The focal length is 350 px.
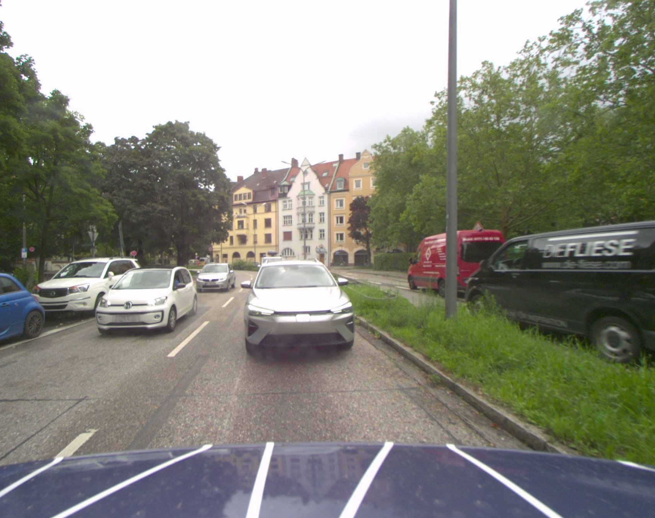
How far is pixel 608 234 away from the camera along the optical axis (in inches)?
2140

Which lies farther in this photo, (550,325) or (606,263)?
(550,325)

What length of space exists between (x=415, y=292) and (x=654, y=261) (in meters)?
12.9

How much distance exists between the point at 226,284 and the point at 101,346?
10847 millimetres

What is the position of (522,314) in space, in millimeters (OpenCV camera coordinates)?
(3391, 996, 6979)

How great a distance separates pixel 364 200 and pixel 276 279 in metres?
60.3

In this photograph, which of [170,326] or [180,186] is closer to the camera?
[170,326]

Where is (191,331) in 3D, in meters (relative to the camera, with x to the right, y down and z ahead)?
(-3.35, 1.76, 8.10)

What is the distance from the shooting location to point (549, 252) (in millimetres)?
6807

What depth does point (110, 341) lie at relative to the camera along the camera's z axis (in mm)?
6820

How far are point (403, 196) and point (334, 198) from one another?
4037 cm

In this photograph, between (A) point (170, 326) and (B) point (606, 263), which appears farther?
(A) point (170, 326)

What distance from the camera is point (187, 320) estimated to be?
9.52m

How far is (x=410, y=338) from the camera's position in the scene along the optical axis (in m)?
5.78

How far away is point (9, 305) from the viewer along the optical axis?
6.03 metres

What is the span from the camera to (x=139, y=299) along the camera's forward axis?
7.07 m

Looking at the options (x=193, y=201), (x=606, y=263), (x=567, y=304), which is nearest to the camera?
(x=606, y=263)

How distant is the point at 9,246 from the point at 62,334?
3733cm

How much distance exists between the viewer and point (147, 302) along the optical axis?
698cm

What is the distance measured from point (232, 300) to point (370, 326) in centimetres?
834

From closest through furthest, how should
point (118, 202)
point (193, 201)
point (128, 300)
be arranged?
point (128, 300) → point (118, 202) → point (193, 201)

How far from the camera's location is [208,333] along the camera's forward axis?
309 inches

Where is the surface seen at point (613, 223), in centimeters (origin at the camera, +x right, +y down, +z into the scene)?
(3495, -441, 5092)
